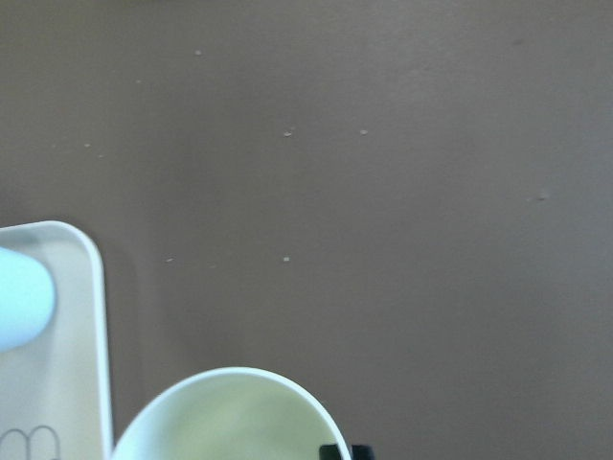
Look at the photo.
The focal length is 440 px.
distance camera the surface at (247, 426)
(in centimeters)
That's 21 centimeters.
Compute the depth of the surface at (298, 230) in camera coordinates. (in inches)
Its depth is about 10 inches.
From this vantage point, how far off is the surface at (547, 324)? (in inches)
Around 9 inches.
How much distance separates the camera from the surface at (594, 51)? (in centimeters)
About 25 centimeters.
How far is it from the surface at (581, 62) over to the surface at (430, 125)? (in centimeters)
Estimated: 9 centimeters.
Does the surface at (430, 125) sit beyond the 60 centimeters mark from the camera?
No.
